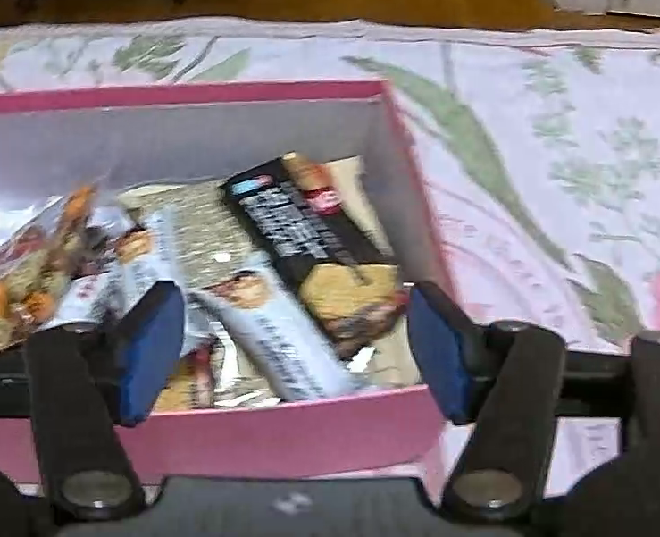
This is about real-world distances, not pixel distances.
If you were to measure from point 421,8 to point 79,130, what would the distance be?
3.966 ft

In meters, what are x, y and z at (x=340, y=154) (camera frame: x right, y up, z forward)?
(0.007, 0.076, 0.443)

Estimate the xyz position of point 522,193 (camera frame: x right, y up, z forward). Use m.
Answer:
(0.149, 0.055, 0.502)

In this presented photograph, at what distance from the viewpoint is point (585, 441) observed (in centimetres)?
38.7

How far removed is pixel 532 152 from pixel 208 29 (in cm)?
32.4

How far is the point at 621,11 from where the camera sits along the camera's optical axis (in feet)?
4.88

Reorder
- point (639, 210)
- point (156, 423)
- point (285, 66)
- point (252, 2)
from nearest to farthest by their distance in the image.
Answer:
point (156, 423), point (639, 210), point (285, 66), point (252, 2)

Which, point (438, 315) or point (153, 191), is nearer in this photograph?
point (438, 315)

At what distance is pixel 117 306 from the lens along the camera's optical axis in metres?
0.33

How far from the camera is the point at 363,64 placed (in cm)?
58.1

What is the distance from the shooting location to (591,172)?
1.700ft

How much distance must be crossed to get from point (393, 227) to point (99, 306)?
0.18 m

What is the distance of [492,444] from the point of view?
0.248 feet

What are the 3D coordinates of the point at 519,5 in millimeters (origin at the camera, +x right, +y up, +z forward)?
(468, 617, 1482)

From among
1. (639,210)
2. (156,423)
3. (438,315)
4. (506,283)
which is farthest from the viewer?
(639,210)

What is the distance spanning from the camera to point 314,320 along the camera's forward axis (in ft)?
1.12

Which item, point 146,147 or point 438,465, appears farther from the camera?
point 146,147

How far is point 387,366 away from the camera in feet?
1.17

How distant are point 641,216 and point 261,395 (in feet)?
1.10

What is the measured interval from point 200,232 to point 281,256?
53mm

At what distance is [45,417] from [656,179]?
55.0 cm

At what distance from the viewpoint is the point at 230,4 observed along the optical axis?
4.459 ft

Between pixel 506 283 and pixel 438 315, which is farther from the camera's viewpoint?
pixel 506 283
